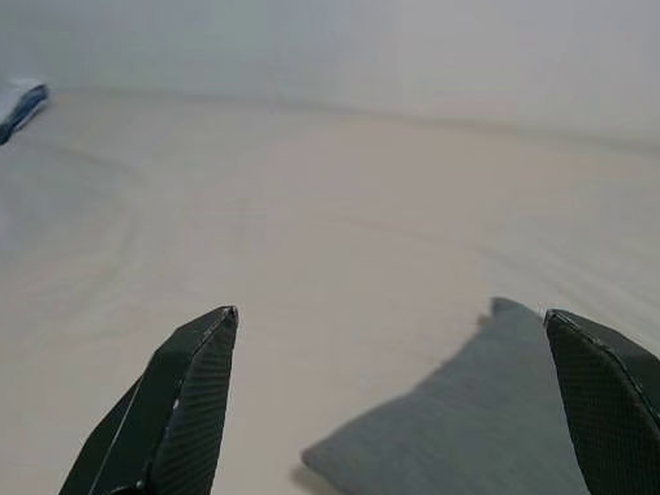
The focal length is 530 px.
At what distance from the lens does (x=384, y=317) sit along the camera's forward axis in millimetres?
572

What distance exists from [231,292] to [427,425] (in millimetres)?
289

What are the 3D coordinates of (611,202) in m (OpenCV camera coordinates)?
(0.430, -0.069, 0.792)

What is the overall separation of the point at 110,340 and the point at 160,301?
0.07m

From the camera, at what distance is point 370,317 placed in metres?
0.57

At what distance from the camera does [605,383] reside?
0.09m

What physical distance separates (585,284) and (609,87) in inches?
16.39

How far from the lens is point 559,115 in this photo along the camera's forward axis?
915 millimetres

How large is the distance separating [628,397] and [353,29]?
878 millimetres

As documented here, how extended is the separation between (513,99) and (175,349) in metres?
0.93

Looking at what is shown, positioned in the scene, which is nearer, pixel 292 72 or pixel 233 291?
pixel 233 291

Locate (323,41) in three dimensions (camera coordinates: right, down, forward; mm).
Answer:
(-11, -344, 885)

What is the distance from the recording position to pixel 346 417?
47.2cm

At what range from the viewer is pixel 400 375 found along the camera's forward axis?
514 millimetres

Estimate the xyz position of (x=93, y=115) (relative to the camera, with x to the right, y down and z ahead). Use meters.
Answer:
(-0.403, -0.225, 0.915)

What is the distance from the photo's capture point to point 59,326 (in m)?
0.55

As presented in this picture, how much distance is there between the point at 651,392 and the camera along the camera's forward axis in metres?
0.08

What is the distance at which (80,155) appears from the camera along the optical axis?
2.735ft

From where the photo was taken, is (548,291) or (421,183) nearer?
(548,291)

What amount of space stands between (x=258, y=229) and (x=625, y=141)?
0.69 m

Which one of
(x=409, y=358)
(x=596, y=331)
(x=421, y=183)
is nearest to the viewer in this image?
(x=596, y=331)

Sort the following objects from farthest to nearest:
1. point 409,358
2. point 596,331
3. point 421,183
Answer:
point 421,183
point 409,358
point 596,331

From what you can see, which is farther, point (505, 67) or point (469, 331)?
point (505, 67)
